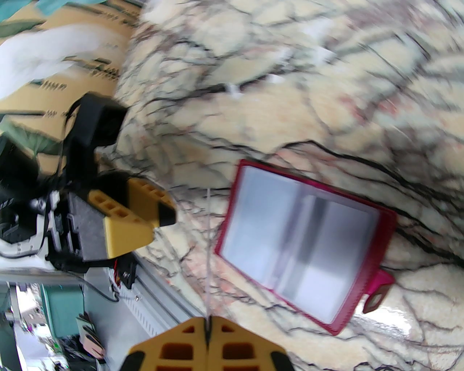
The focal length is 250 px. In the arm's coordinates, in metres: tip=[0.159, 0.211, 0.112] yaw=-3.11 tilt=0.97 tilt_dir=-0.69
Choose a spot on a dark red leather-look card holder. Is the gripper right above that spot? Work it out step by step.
Dark red leather-look card holder: at (313, 242)
Going straight down, the gripper lands at: (320, 260)
Offset right in the picture ≈ -0.007 m
Offset up in the picture ≈ 0.013 m
Picture right, in the arm's axes = (cos(yaw), sin(yaw)) = (cos(-3.11), sin(-3.11)) = (-1.000, -0.032)
Picture up, in the arm's axes = (-sin(yaw), cos(yaw)) = (0.032, -1.000)
Move = offset right × picture right + offset up × picture up = -0.007 × (-1.000, -0.032) + 0.013 × (0.032, -1.000) = (0.007, -0.013) m
New position = tip + move = (0.159, 0.211) + (0.007, -0.013) = (0.166, 0.198) m
Length of the move = √(0.007² + (-0.013)²) = 0.015 m
Lined up (within 0.02 m)? 0.015 < 0.02, so yes
